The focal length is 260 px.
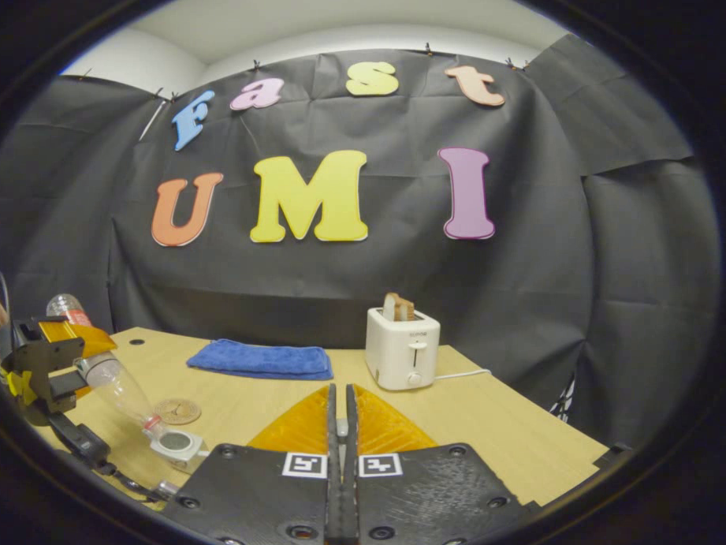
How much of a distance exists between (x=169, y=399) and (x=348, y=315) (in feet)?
1.684

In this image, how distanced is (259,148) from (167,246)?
0.527 metres

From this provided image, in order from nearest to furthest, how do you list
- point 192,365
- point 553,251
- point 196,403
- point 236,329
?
point 196,403 → point 192,365 → point 553,251 → point 236,329

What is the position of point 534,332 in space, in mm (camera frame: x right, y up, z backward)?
(486, -188, -583)

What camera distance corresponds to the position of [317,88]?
0.766 metres

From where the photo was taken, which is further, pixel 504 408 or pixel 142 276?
pixel 142 276

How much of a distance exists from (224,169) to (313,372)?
0.820 metres

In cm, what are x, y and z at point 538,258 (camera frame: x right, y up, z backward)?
(48.3, 4.4, -57.7)

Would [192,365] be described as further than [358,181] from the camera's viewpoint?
No

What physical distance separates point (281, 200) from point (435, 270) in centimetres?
50.5

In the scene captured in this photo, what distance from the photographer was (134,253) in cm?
71.9

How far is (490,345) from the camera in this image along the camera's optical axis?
626mm

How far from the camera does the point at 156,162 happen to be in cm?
77.9

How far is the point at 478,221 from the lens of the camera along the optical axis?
60.9 cm

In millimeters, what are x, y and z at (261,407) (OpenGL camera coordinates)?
(-180, -280, -377)

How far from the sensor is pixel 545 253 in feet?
1.869

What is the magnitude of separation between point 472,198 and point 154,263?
1.091m

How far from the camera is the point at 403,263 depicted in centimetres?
66.5

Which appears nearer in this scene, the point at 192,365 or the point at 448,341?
the point at 192,365

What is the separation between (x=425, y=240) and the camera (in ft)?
2.130

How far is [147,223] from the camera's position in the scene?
29.08 inches

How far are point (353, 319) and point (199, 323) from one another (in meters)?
0.529

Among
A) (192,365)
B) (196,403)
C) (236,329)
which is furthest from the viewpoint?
(236,329)
